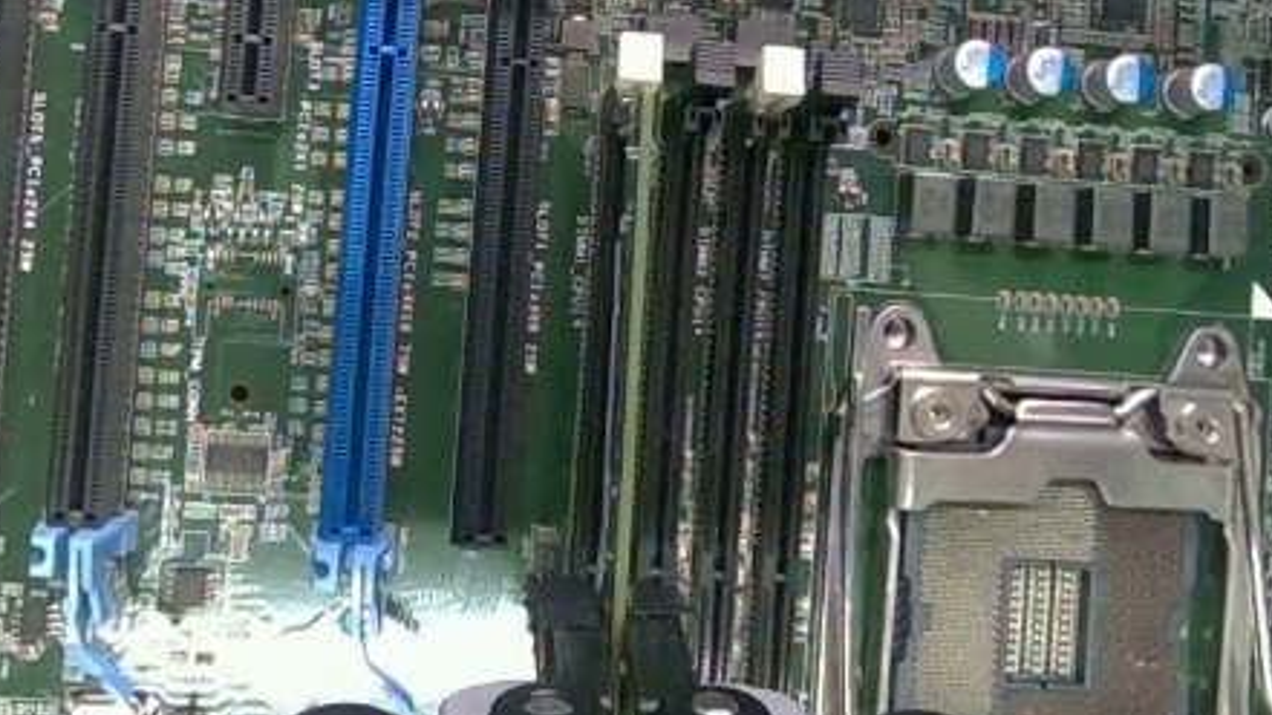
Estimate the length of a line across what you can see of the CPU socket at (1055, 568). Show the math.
Physical span ≈ 7.7 cm
Opposite edges: (819, 551), (1262, 583)
Apparent span = √((1262 − 819)² + (583 − 551)²) = 444 px
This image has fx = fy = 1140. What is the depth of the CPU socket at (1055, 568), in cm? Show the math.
Distance = focal length × physical span / apparent span = 1140 × 7.7 / 444 = 19.8 cm
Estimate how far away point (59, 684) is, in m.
0.178
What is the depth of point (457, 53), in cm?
18.7
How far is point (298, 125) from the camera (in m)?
0.184
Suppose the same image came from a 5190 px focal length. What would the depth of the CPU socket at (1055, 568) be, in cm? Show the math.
Distance = focal length × physical span / apparent span = 5190 × 7.7 / 444 = 90.0 cm
